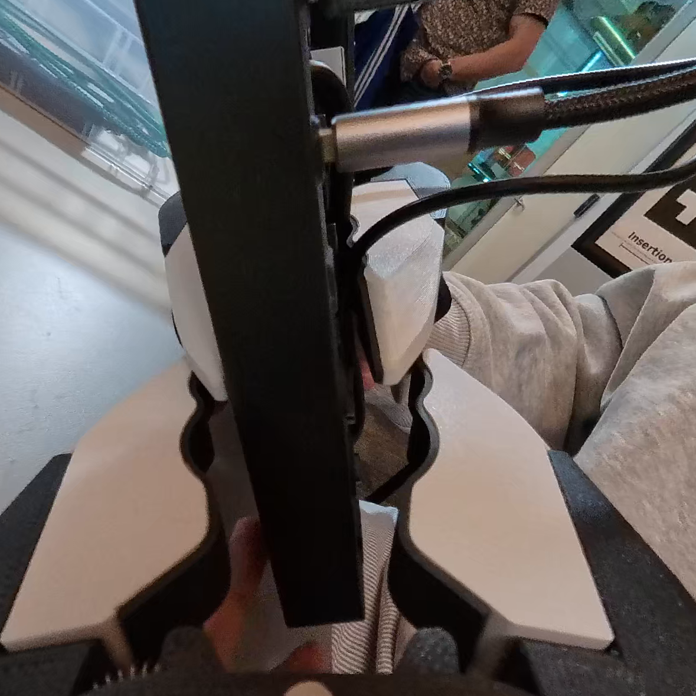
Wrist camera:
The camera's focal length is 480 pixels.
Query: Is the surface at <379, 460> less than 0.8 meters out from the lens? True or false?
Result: true
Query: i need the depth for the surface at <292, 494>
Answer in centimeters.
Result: 9.6 centimeters or so.
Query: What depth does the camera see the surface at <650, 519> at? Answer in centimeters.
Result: The camera is 23.5 centimeters from the surface at <650, 519>.
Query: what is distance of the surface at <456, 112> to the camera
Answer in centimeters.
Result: The surface at <456, 112> sits about 7.4 centimeters away.
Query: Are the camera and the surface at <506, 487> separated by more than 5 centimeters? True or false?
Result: true
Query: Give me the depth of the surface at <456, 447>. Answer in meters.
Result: About 0.092 meters.
